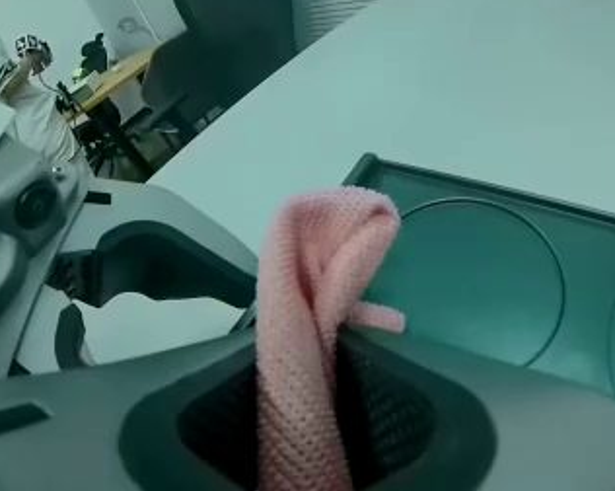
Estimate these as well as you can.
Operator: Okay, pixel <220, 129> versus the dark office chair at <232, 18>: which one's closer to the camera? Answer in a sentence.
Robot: Between pixel <220, 129> and the dark office chair at <232, 18>, the one closer to the camera is pixel <220, 129>.
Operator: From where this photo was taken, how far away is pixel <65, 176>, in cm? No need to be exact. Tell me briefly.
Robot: Pixel <65, 176> lies at roughly 10 centimeters from the camera.
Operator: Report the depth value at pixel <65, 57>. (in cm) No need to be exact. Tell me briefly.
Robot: Measured from the camera, pixel <65, 57> is 179 centimeters away.
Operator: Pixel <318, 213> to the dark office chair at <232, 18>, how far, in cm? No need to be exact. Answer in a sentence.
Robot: The Euclidean distance from pixel <318, 213> to the dark office chair at <232, 18> measures 107 centimeters.
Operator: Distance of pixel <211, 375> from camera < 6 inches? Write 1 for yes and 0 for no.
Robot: 1
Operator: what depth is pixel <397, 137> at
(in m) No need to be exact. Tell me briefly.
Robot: The depth of pixel <397, 137> is 0.27 meters.
